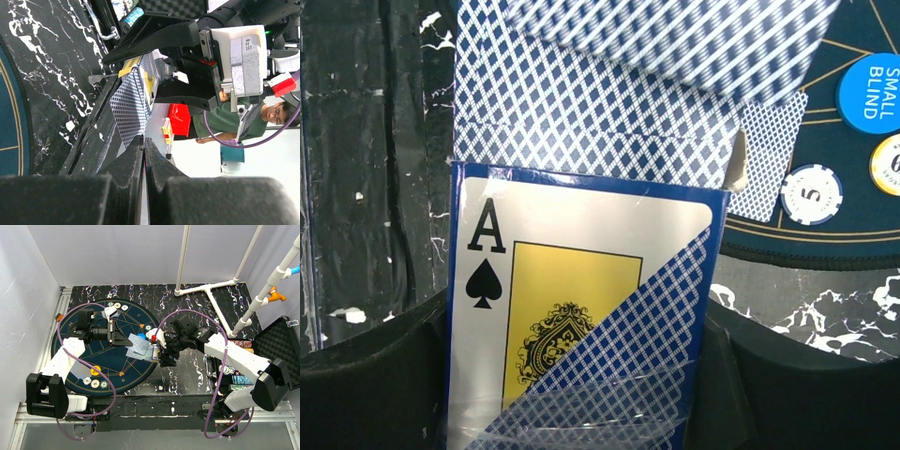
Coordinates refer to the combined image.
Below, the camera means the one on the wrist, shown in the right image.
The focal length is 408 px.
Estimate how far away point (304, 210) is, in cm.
30.1
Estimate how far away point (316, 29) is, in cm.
29.5
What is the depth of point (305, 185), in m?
0.30
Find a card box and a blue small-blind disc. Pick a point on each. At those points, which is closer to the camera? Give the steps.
Card box: at (581, 282), depth ≈ 9.7 cm
Blue small-blind disc: at (878, 91), depth ≈ 25.4 cm
Comparison: 9.7 < 25.4
Closer: card box
